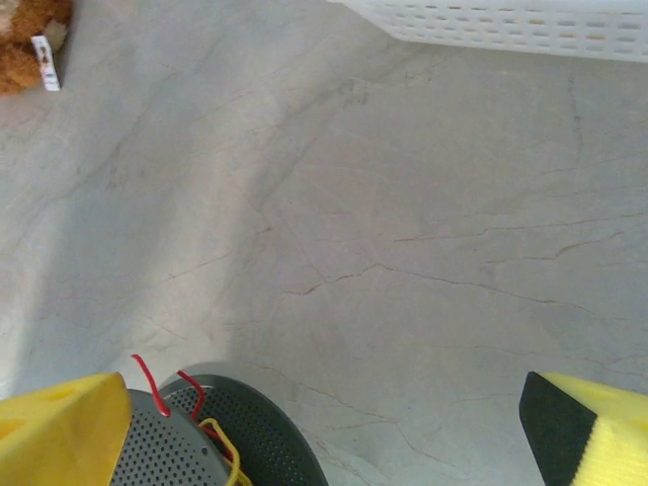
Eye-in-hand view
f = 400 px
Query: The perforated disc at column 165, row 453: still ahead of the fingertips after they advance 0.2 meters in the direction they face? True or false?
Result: False
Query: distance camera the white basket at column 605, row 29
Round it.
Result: Around 0.15 meters
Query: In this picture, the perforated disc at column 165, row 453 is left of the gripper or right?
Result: Left
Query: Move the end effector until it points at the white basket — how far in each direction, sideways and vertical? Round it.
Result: 0.11 meters right; 0.08 meters up
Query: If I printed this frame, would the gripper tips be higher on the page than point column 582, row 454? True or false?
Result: True
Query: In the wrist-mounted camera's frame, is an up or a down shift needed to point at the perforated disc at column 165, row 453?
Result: Down
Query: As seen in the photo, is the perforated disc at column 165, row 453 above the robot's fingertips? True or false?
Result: False
